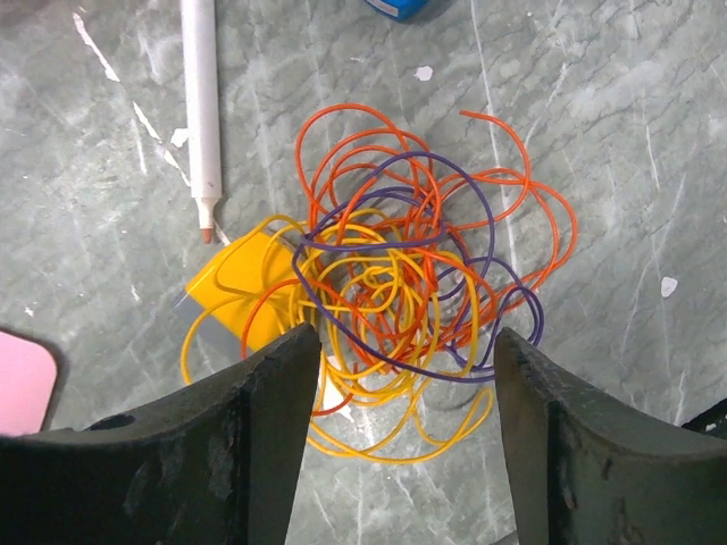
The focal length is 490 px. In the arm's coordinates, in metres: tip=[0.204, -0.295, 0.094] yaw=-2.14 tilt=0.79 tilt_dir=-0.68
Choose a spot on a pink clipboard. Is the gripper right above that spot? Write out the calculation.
Pink clipboard: pixel (0, 368)
Spot straight below the gripper: (395, 300)
Offset right in the image ≈ -0.178 m
Offset up in the image ≈ -0.035 m
Image right, in the arm's axes = (cos(yaw), sin(yaw)) = (cos(-2.14), sin(-2.14)) = (-0.539, -0.842)
Image up, in the arm's axes = (-sin(yaw), cos(yaw)) = (0.842, -0.539)
Move = offset right × image right + offset up × image up = -0.178 × (-0.539, -0.842) + (-0.035) × (0.842, -0.539) = (0.066, 0.169) m
New position = tip + move = (0.204, -0.295) + (0.066, 0.169) = (0.270, -0.126) m
Distance to move = √(0.066² + 0.169²) = 0.181 m
Lined up (within 0.02 m)? 0.181 ≥ 0.02, so no
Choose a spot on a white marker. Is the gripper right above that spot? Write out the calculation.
White marker: pixel (211, 182)
Spot straight below the gripper: (395, 300)
Offset right in the image ≈ -0.080 m
Offset up in the image ≈ 0.050 m
Image right, in the arm's axes = (cos(yaw), sin(yaw)) = (cos(-2.14), sin(-2.14)) = (-0.539, -0.842)
Image up, in the arm's axes = (-sin(yaw), cos(yaw)) = (0.842, -0.539)
Move = offset right × image right + offset up × image up = -0.080 × (-0.539, -0.842) + 0.050 × (0.842, -0.539) = (0.085, 0.040) m
New position = tip + move = (0.204, -0.295) + (0.085, 0.040) = (0.289, -0.255) m
Distance to move = √(0.085² + 0.040²) = 0.094 m
Lined up (within 0.02 m)? 0.094 ≥ 0.02, so no
